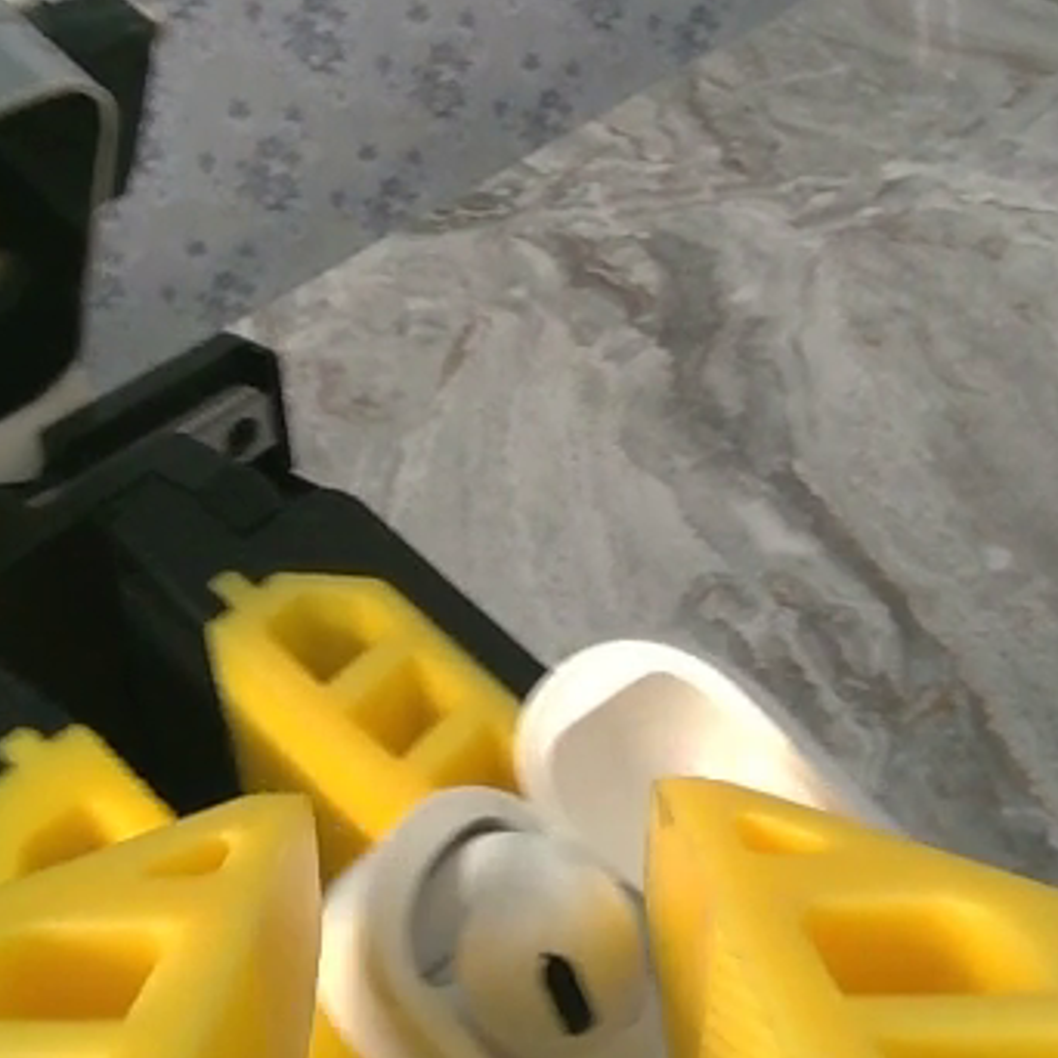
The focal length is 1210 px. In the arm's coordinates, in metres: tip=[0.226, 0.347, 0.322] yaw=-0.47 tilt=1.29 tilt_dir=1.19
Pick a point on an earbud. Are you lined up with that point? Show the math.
Earbud: at (539, 957)
Spot straight below the gripper: (508, 887)
Error right in the image ~ 0.001 m
Error up in the image ~ -0.005 m
Image right, in the arm's axes = (cos(yaw), sin(yaw)) = (cos(-0.47), sin(-0.47)) = (0.892, -0.453)
Image up, in the arm's axes = (-sin(yaw), cos(yaw)) = (0.453, 0.892)
Move = error right * image right + error up * image up = 0.001 * (0.892, -0.453) + (-0.005) * (0.453, 0.892) = (-0.001, -0.005) m
Goal = tip + move = (0.226, 0.347) + (-0.001, -0.005) = (0.225, 0.342) m
Distance to move = sqrt((-0.001)**2 + (-0.005)**2) = 0.005 m
Lined up (within 0.02 m)? 0.005 < 0.02, so yes
